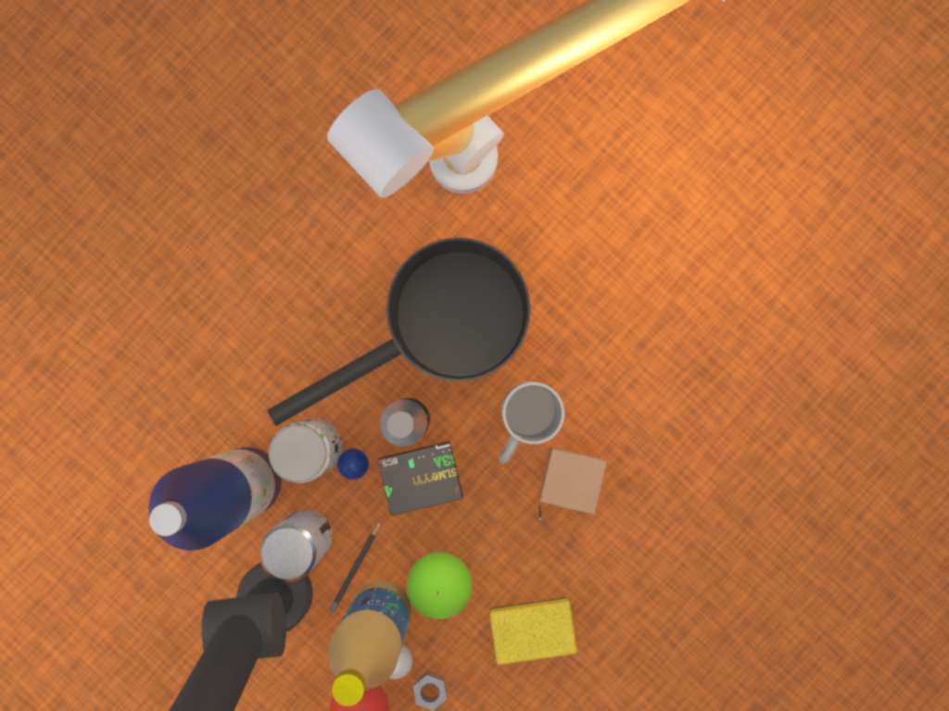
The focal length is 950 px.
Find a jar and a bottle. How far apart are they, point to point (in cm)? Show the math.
Jar: pixel (305, 450), depth ≈ 108.3 cm
Bottle: pixel (405, 421), depth ≈ 107.9 cm
Offset in the image plane ≈ 12.0 cm
Depth offset = 108.3 - 107.9 = 0.4 cm
Total distance = √(offset in the image plane² + depth offset²) = √(12.0² + 0.4²) = 12.0 cm
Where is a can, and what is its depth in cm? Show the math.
Pixel: (296, 545)
Edge pixels: (277, 526), (315, 564)
Apparent size = √((315 - 277)² + (564 - 526)²) = 54 px
Physical size ≈ 6.1 cm
Distance from the camera = focal length × physical size / apparent size = 950 × 6.1 / 54 = 107.3 cm
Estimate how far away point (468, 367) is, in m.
1.20
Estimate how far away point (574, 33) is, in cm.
91.1
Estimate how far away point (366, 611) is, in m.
1.04
